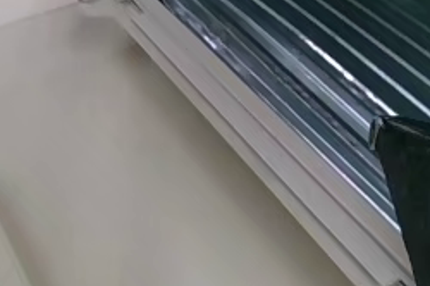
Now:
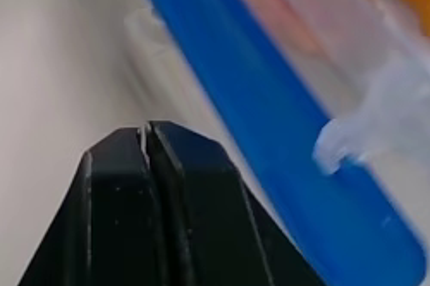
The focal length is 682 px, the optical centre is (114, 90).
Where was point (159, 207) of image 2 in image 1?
on the gripper
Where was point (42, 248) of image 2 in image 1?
on the gripper
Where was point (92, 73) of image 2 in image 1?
out of view
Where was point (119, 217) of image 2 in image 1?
on the gripper
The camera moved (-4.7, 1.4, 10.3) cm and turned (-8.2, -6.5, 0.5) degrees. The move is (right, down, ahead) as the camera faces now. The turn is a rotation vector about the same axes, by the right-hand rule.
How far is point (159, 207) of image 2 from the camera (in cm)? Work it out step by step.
Match in image 1: it moves with the camera, so can't triangulate
Estimated depth: about 7.2 cm
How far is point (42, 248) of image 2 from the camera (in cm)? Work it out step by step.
Match in image 1: it moves with the camera, so can't triangulate
Estimated depth: about 7.2 cm
